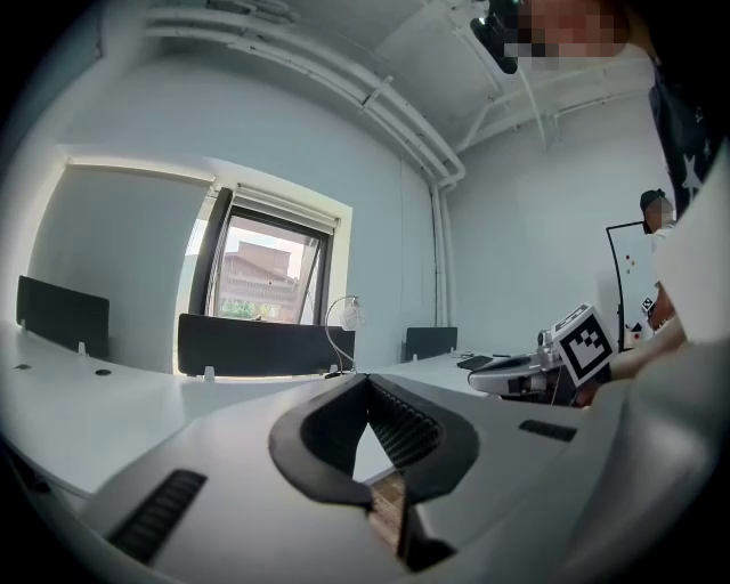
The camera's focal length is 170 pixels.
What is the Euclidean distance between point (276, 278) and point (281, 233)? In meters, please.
About 0.313 metres
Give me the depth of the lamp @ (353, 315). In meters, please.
About 0.724 metres
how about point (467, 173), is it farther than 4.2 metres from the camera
Nope
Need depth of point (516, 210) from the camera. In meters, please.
About 1.342 metres
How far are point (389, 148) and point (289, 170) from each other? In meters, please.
About 1.194 metres
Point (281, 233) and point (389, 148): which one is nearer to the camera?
Point (281, 233)
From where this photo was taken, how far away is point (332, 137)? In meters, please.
About 1.010 metres
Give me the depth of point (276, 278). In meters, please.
About 1.010 metres
